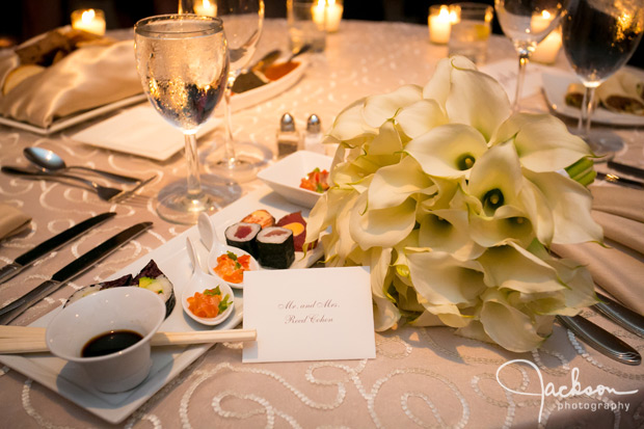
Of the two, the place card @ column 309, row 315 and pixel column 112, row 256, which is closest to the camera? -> the place card @ column 309, row 315
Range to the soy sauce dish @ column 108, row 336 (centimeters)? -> 52cm
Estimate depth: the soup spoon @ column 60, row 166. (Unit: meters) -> 0.80m
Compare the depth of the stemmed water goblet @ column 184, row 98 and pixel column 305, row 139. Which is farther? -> pixel column 305, row 139
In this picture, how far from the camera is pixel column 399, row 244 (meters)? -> 0.55m
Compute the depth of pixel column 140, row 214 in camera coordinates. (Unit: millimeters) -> 728mm
